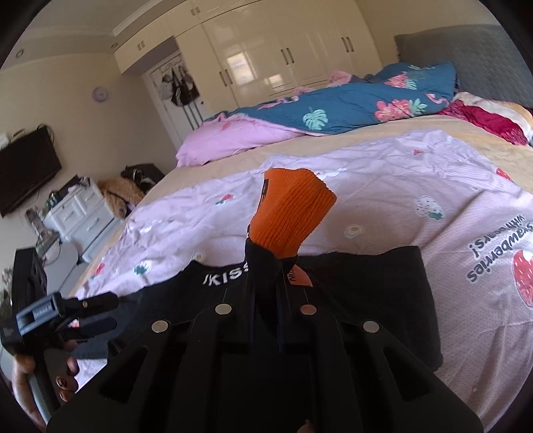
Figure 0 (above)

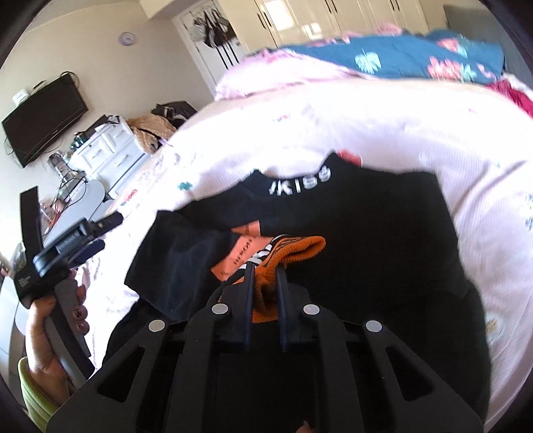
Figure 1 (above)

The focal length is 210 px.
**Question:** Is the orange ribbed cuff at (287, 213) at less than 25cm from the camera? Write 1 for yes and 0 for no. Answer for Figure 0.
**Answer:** 1

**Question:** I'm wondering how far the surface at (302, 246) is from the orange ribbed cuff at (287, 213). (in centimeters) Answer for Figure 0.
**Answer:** 22.6cm

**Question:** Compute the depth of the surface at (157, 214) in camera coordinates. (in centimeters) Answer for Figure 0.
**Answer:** 63.7cm

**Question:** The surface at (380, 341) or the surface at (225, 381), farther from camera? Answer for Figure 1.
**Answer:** the surface at (225, 381)

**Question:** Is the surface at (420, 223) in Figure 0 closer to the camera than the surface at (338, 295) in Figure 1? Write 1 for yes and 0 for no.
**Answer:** 0

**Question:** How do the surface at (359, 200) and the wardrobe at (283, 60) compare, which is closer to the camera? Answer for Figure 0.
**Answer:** the surface at (359, 200)

